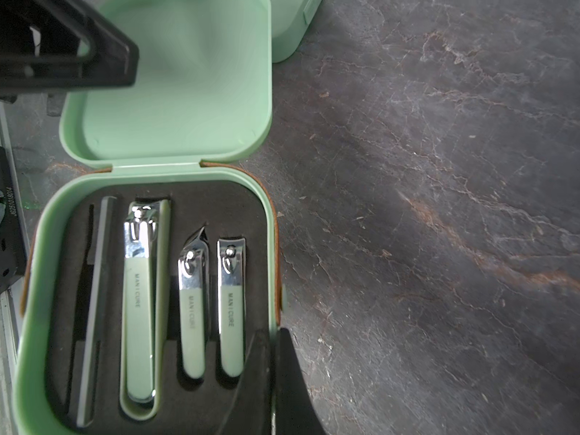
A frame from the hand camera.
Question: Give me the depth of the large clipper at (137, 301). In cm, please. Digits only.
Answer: 10.1

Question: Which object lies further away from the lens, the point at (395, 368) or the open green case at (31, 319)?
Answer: point at (395, 368)

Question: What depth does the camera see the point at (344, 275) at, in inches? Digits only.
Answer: 7.7

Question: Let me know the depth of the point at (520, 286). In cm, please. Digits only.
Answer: 17.1

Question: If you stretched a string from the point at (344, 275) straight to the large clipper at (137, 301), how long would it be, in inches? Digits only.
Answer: 5.6

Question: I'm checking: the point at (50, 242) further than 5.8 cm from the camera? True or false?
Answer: True

